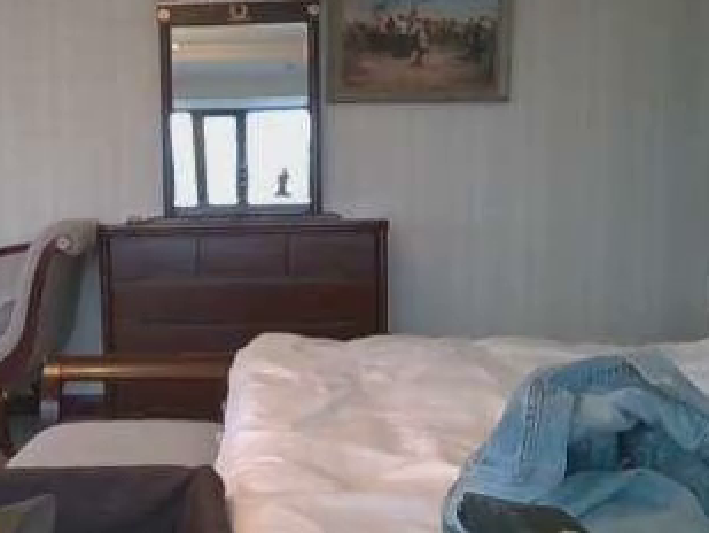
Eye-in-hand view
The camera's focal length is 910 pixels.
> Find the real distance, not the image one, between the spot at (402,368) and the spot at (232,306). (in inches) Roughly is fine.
77 inches
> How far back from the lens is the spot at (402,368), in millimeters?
1785 millimeters
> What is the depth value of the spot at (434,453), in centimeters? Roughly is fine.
116 centimeters
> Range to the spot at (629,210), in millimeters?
4374 millimeters
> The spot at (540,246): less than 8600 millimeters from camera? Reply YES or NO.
YES
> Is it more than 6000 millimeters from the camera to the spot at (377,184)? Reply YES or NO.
NO
